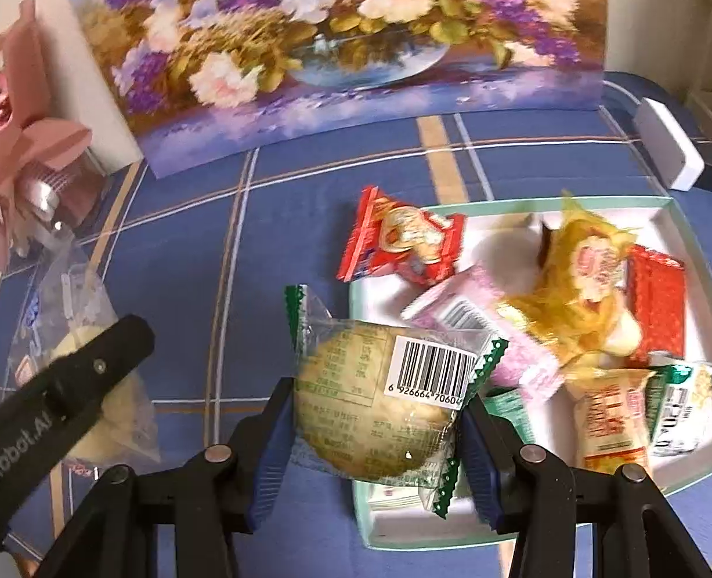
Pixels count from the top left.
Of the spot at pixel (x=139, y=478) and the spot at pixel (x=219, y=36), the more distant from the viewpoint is the spot at pixel (x=219, y=36).
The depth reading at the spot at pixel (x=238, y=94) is 34.3 cm.
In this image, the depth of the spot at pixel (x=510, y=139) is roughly 32.5 cm.
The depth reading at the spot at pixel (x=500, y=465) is 6.9 cm.
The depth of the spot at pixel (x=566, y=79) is 30.7 cm.
